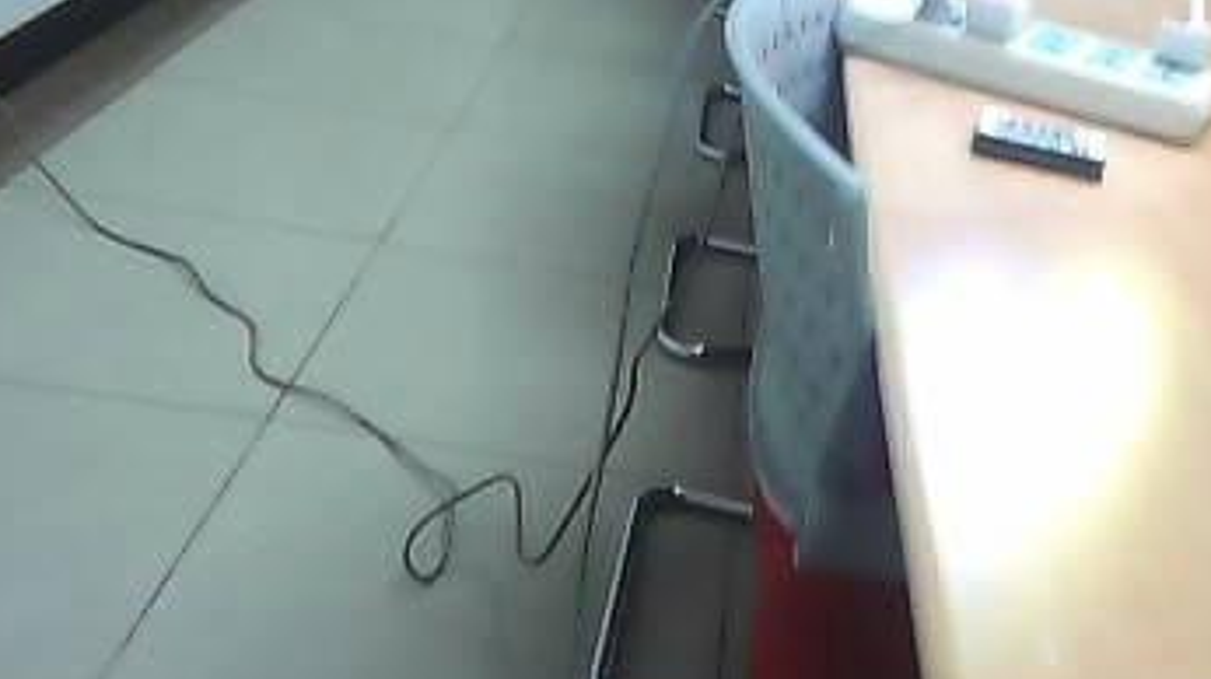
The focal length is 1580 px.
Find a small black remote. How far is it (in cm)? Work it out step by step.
Location: (1023, 138)
Endpoints: (978, 128), (1104, 158)
Span in pixels = sqrt((1104 - 978)^2 + (158 - 128)^2) = 130 px
Physical span ≈ 8.0 cm
Distance = focal length * physical span / span in pixels = 1580 * 8.0 / 130 = 97.2 cm
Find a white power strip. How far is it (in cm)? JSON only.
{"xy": [1086, 75], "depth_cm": 108.3}
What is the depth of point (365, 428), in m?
2.01
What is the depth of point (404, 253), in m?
2.49
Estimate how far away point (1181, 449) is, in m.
0.66
